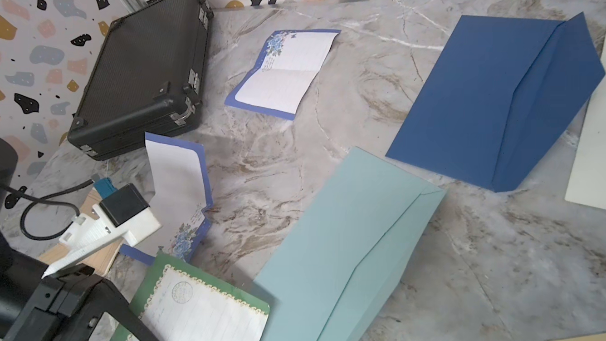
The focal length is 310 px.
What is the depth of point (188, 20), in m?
0.516
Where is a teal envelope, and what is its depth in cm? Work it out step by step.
Location: (325, 283)
Opposite edges: (289, 233), (384, 302)
Apparent size = √((384 − 289)² + (302 − 233)²) = 117 px
Actual size ≈ 11.7 cm
Distance from the camera = focal length × actual size ÷ apparent size = 310 × 11.7 ÷ 117 = 31.0 cm
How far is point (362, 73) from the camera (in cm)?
40.9
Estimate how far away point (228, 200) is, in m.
0.389
